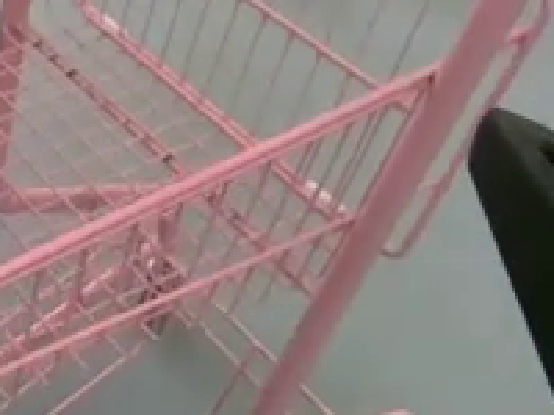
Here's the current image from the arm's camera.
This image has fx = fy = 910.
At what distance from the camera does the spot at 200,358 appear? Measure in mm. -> 1228 mm
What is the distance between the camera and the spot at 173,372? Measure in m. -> 1.204 m
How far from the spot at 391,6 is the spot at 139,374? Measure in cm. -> 99.2 cm
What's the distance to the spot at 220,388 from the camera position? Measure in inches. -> 47.5 in
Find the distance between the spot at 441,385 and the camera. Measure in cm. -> 129.9 cm
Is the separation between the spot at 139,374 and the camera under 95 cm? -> no
